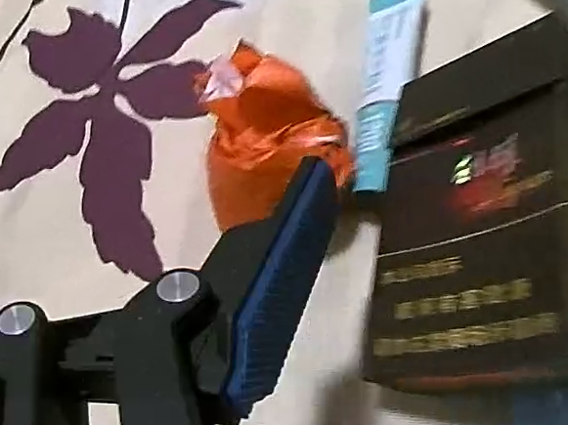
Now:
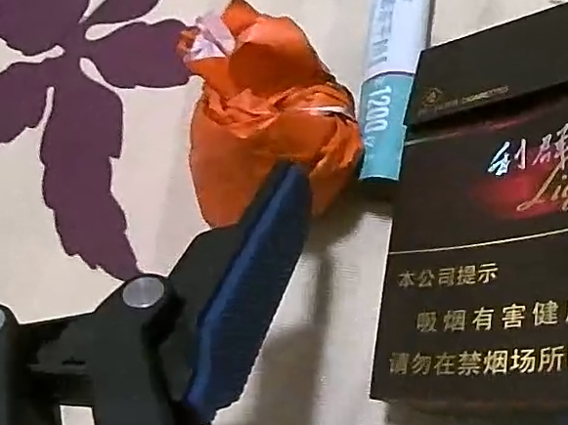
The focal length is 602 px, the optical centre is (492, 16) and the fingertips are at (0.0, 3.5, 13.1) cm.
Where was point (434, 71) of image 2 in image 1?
[414, 98]
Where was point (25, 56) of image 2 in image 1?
[65, 94]
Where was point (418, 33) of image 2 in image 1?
[407, 66]
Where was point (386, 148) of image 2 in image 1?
[376, 165]
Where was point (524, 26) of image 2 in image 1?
[486, 53]
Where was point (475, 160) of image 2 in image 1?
[445, 171]
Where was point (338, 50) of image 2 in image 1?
[335, 85]
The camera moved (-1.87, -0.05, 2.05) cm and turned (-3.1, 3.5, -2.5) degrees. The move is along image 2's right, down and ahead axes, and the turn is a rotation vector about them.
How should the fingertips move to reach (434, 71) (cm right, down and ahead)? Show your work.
Same point in image 1: (414, 98)
Lens distortion: small
Without the rotation = (414, 98) rotated by (3.1, -3.5, 2.5) degrees = (374, 61)
Parallax in x = 374 - 434 = -60 px
Pixels from centre = 374 - 492 = -118 px
Depth = (focal length * move right - pixels from centre * move ahead) / parallax = (602 * (-1.87) - (-118) * 2.05) / (-60) = (-1125.74 - (-241.9)) / (-60) = -883.84 / (-60) = 14.7 cm
Right of the camera = (x - centre x) * depth / focal length = (434 - 492) * 14.7 / 602 = -1.4 cm
Down from the camera = (y - centre y) * depth / focal length = (71 - 16) * 14.7 / 602 = 1.3 cm
Offset = (right, down, depth) - fingertips = (-1.4, 1.3, 14.7) - (0.0, 3.5, 13.1) = (-1.4, -2.2, 1.6) cm
Between the fingers? no
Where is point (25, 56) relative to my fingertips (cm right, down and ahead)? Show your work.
Same point in image 1: (65, 94)
Lens distortion: too large to triangulate
Estimated depth: about 15.9 cm
Right of the camera: about -15.9 cm
Down from the camera: about 1.4 cm
Offset = (right, down, depth) - fingertips = (-15.9, 1.4, 15.9) - (0.0, 3.5, 13.1) = (-15.9, -2.1, 2.8) cm
Between the fingers? no
